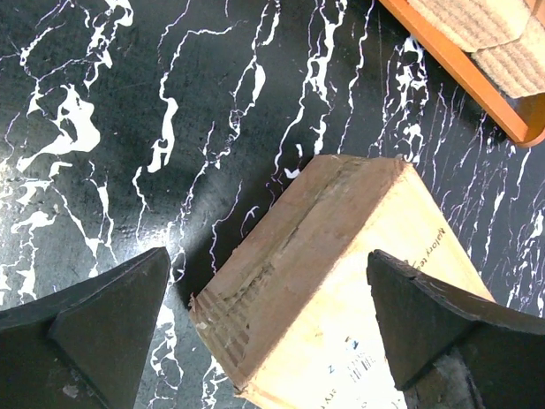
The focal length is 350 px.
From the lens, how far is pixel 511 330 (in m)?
0.062

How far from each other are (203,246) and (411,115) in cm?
24.4

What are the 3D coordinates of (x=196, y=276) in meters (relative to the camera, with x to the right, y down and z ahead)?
(-0.058, 0.056, 0.263)

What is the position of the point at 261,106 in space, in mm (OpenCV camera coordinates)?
(-8, -76, 269)

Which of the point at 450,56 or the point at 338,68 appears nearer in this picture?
the point at 338,68

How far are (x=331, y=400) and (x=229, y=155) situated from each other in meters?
0.180

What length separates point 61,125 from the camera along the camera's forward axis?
207 mm

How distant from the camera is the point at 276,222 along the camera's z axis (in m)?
0.261

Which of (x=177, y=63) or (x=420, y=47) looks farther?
(x=420, y=47)

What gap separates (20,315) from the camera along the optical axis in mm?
73

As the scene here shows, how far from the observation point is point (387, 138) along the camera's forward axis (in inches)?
13.30

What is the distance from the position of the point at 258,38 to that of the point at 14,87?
16.2 centimetres

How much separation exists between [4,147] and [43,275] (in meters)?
0.080

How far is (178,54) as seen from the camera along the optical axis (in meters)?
0.234

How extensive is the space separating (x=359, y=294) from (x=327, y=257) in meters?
0.032

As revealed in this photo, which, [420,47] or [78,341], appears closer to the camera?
[78,341]

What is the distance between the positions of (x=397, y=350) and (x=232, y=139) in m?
0.191

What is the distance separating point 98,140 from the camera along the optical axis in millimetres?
218

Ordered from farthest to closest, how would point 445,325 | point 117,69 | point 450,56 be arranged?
point 450,56, point 117,69, point 445,325

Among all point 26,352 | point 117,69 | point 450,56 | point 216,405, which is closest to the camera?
point 26,352

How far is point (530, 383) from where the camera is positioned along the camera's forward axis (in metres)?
0.058

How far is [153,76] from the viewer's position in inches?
8.98

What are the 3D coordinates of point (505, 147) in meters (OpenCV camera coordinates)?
(0.299, -0.074, 0.440)
